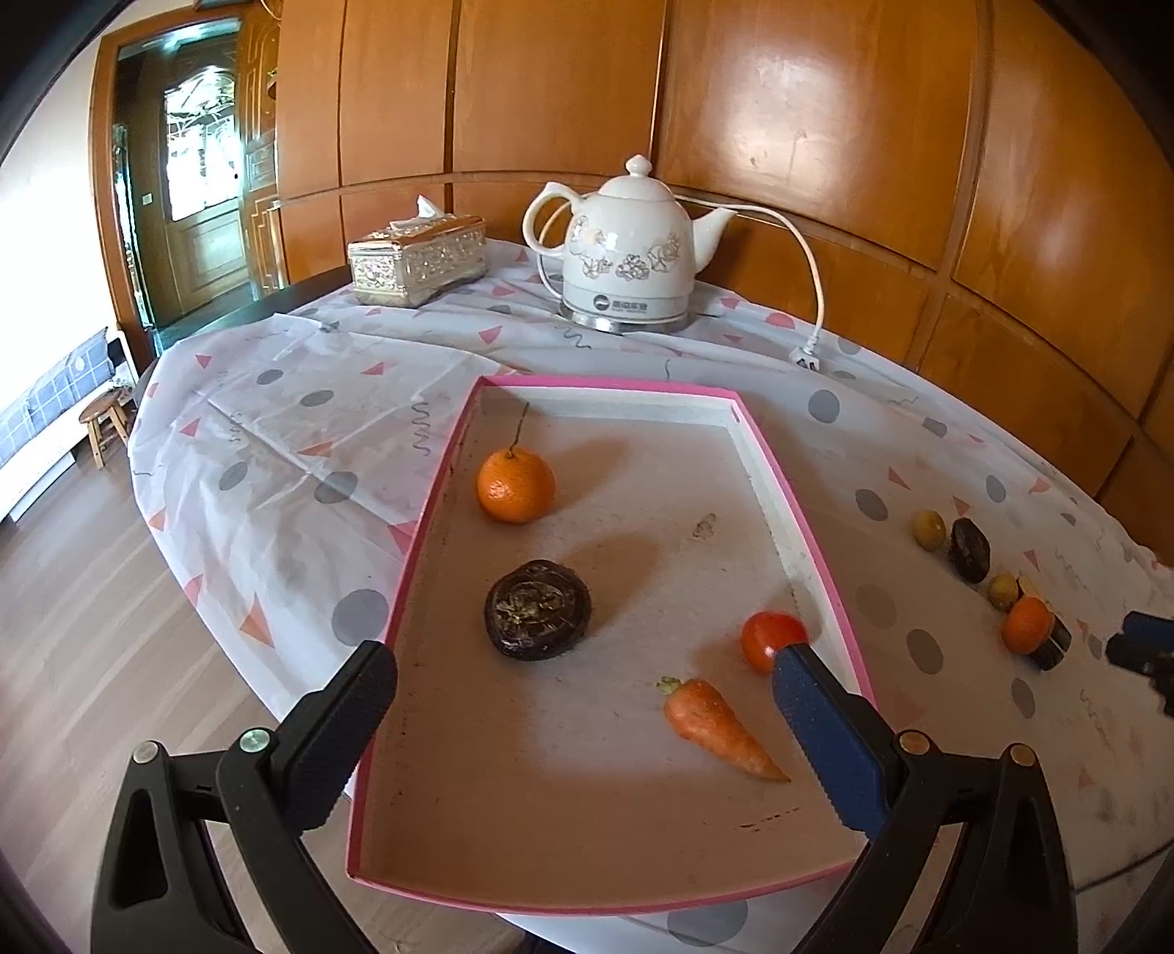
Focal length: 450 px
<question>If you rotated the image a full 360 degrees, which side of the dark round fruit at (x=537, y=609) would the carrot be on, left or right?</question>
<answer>right</answer>
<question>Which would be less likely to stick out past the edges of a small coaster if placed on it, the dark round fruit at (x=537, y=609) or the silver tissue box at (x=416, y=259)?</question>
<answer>the dark round fruit</answer>
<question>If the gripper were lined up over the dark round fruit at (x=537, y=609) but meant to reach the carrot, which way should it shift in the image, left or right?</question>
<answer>right</answer>
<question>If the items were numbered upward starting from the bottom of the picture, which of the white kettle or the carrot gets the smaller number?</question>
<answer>the carrot</answer>
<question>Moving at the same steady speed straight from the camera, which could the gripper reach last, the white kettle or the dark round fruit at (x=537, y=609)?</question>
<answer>the white kettle</answer>
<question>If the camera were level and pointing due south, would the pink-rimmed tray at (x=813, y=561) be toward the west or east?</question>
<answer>west</answer>
